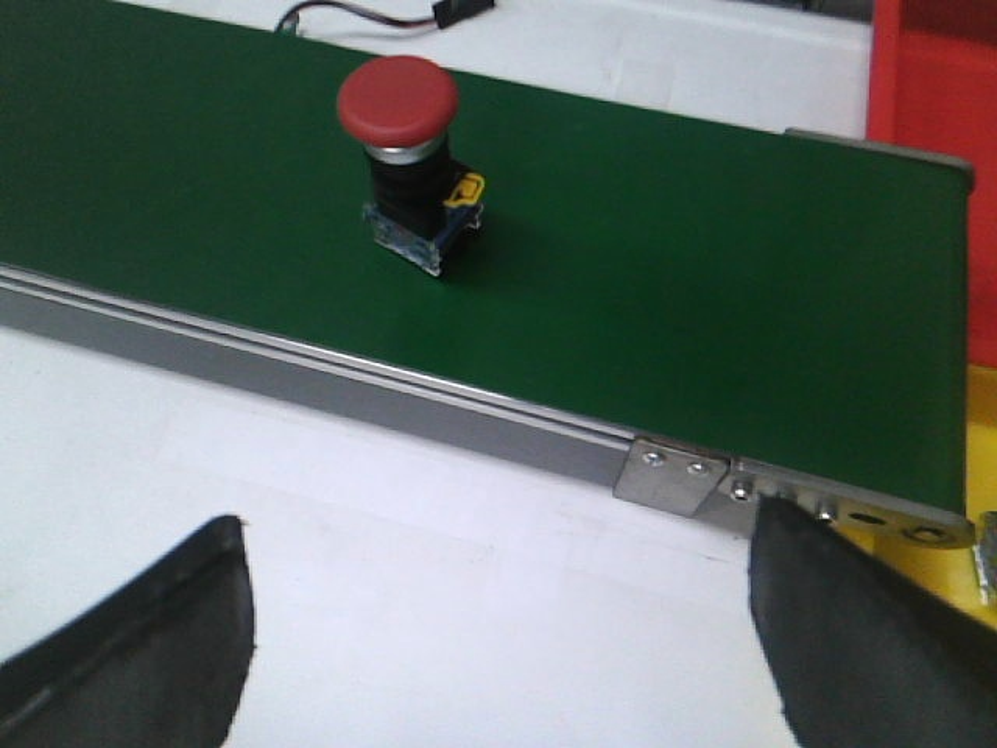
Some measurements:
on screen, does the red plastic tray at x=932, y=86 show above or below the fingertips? Above.
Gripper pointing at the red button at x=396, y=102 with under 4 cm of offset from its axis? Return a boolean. False
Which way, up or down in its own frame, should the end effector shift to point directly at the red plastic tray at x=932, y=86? Up.
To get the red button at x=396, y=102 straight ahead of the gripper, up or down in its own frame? Up.
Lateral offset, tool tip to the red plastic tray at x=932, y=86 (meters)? 0.238 m right.
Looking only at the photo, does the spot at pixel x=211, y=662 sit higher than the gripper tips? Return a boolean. False.
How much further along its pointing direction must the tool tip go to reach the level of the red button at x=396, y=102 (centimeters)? 14.4 cm.
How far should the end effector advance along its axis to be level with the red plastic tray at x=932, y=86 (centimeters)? 35.8 cm.
